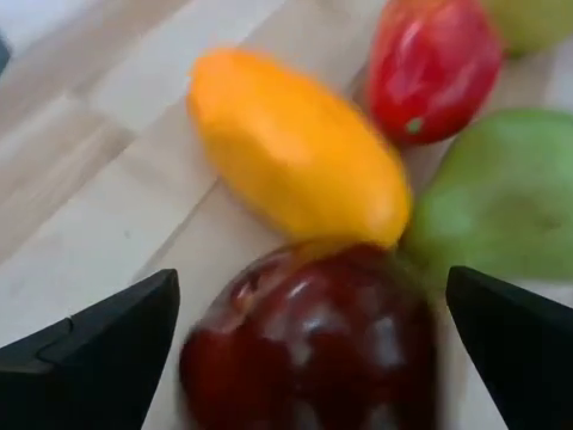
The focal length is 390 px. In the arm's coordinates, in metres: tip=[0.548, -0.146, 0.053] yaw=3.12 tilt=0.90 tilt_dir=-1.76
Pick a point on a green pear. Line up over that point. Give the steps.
Green pear: pixel (531, 192)
Going straight down, the gripper lands at: (313, 286)
Gap right in the image ≈ 0.074 m
Gap up in the image ≈ 0.035 m
Image right, in the arm's axes = (cos(yaw), sin(yaw)) = (cos(3.12), sin(3.12)) = (-1.000, 0.022)
Image up, in the arm's axes = (-sin(yaw), cos(yaw)) = (-0.022, -1.000)
Move = gap right * image right + gap up * image up = 0.074 * (-1.000, 0.022) + 0.035 * (-0.022, -1.000) = (-0.075, -0.033) m
Goal = tip + move = (0.548, -0.146) + (-0.075, -0.033) = (0.473, -0.179) m
Distance to move = sqrt((-0.075)^2 + (-0.033)^2) = 0.082 m
Lined up to begin with (within 0.02 m)? 0.082 >= 0.02, so no
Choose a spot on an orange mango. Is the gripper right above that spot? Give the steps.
Orange mango: pixel (293, 143)
Going straight down, the gripper lands at: (313, 286)
Gap right in the image ≈ -0.005 m
Gap up in the image ≈ 0.052 m
Image right, in the arm's axes = (cos(yaw), sin(yaw)) = (cos(3.12), sin(3.12)) = (-1.000, 0.022)
Image up, in the arm's axes = (-sin(yaw), cos(yaw)) = (-0.022, -1.000)
Move = gap right * image right + gap up * image up = -0.005 * (-1.000, 0.022) + 0.052 * (-0.022, -1.000) = (0.004, -0.052) m
Goal = tip + move = (0.548, -0.146) + (0.004, -0.052) = (0.552, -0.198) m
Distance to move = sqrt(0.004^2 + (-0.052)^2) = 0.052 m
Lined up (within 0.02 m)? 0.052 >= 0.02, so no
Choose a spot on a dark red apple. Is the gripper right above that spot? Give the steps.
Dark red apple: pixel (310, 348)
Going straight down, the gripper lands at: (313, 286)
Gap right in the image ≈ -0.007 m
Gap up in the image ≈ -0.021 m
Image right, in the arm's axes = (cos(yaw), sin(yaw)) = (cos(3.12), sin(3.12)) = (-1.000, 0.022)
Image up, in the arm's axes = (-sin(yaw), cos(yaw)) = (-0.022, -1.000)
Move = gap right * image right + gap up * image up = -0.007 * (-1.000, 0.022) + (-0.021) * (-0.022, -1.000) = (0.007, 0.021) m
Goal = tip + move = (0.548, -0.146) + (0.007, 0.021) = (0.555, -0.125) m
Distance to move = sqrt(0.007^2 + 0.021^2) = 0.022 m
Lined up (within 0.02 m)? 0.022 >= 0.02, so no
